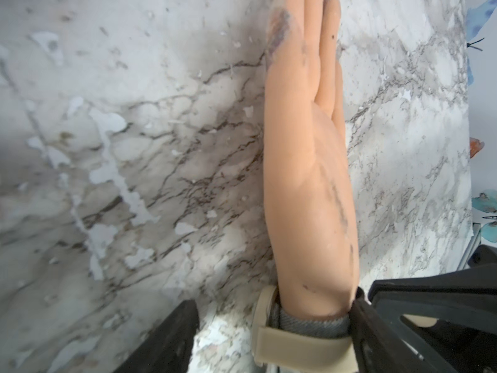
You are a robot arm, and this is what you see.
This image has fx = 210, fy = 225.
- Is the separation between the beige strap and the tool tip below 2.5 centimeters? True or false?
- True.
